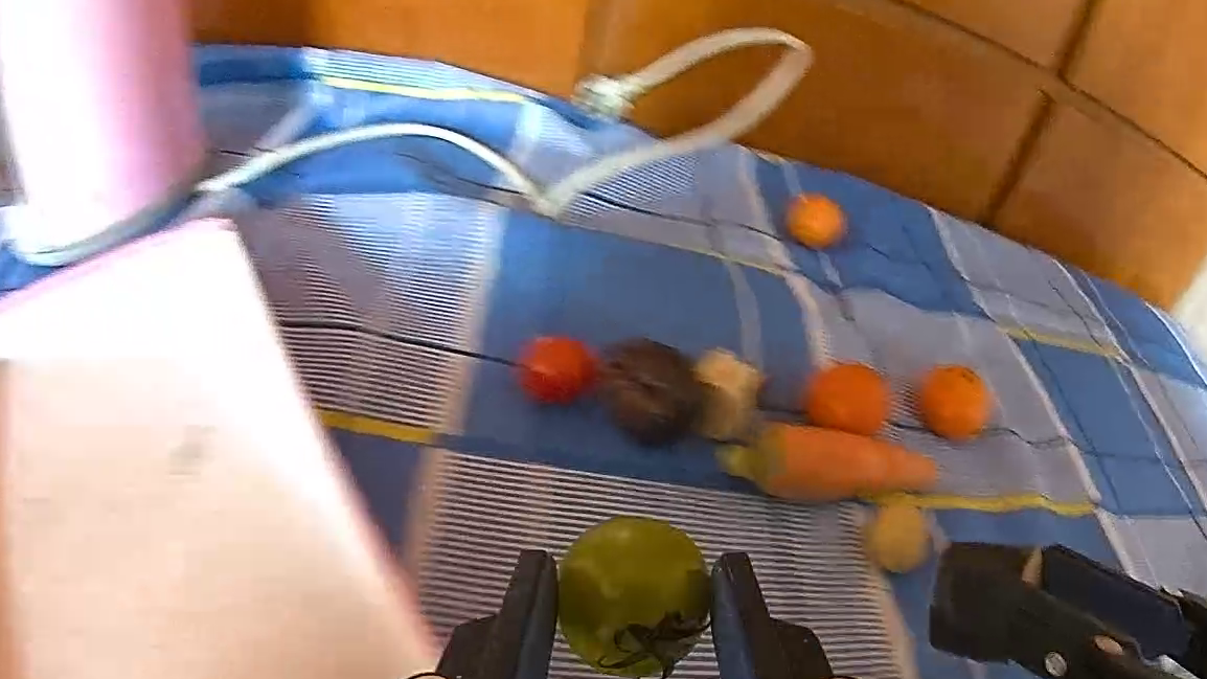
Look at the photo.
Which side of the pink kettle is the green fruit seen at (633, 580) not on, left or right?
Left.
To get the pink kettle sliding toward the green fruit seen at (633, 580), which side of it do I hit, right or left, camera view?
Left.
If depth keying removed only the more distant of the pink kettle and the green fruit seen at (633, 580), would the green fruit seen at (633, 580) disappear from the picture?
No.
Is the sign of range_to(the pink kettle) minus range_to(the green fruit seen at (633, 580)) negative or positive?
Positive.
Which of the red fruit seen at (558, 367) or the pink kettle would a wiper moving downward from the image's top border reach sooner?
The pink kettle.
